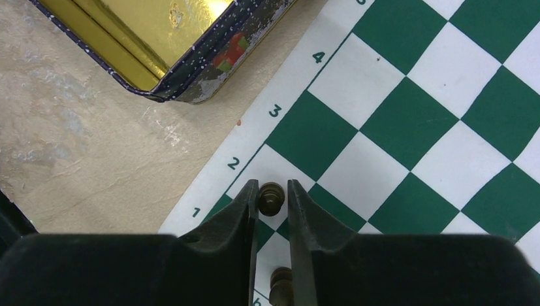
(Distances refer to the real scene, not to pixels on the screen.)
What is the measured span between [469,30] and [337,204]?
0.116m

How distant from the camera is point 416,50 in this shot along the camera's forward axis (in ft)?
0.487

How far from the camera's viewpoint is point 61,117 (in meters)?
0.167

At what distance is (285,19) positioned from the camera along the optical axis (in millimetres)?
152

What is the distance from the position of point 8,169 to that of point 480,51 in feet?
0.911

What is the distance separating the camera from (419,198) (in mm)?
157

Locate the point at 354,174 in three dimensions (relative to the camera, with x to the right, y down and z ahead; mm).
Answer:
(47, 12, 158)

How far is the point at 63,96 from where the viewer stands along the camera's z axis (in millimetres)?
165

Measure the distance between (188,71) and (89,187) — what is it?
11.0 centimetres

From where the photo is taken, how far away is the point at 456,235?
3.4 cm

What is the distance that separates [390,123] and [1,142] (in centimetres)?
22.7

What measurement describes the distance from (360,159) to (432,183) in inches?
1.68

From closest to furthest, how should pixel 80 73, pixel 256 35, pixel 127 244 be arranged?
pixel 127 244 < pixel 256 35 < pixel 80 73

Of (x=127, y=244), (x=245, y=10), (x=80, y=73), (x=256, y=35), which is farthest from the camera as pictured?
(x=80, y=73)

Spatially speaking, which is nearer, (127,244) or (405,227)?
(127,244)

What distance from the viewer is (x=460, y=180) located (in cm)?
15.4

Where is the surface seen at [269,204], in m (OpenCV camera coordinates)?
(0.000, 0.026, 0.145)

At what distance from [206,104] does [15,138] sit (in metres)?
0.117

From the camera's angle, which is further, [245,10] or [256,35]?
[256,35]

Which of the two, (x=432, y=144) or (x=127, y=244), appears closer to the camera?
(x=127, y=244)

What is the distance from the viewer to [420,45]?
0.148 m

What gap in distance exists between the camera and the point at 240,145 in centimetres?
16.0

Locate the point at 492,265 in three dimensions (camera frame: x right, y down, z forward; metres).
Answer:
(0.025, 0.013, 0.031)
